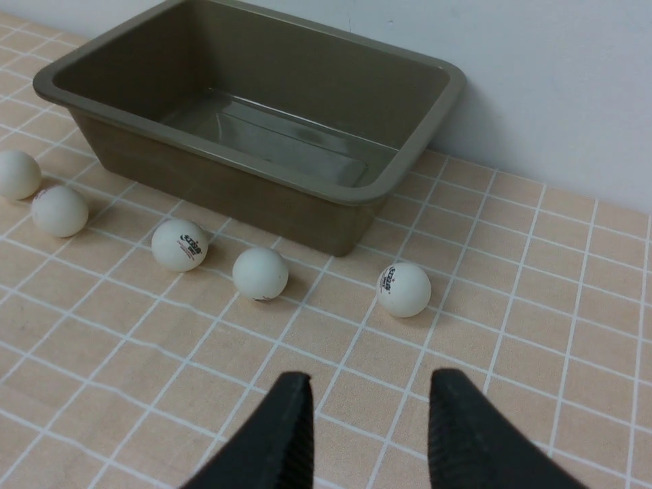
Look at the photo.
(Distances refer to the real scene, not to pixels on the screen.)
(1) Calculate the distance from the spot at x=242, y=252 to the spot at x=387, y=332.
Solution: Approximately 12.1 cm.
(2) What's the z-distance of the spot at x=180, y=353 from the camera?
Solution: Approximately 42.4 cm.
(3) Which one is closer up, the spot at x=549, y=24 or the spot at x=458, y=448?
Solution: The spot at x=458, y=448.
